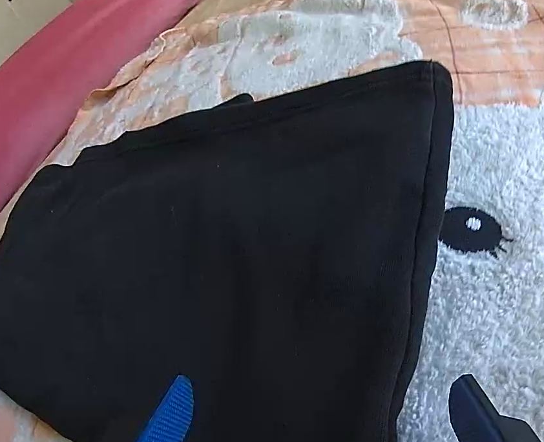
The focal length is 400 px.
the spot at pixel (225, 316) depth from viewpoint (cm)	16.9
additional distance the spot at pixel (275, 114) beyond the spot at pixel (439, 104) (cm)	5.5
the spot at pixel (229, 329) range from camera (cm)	16.4
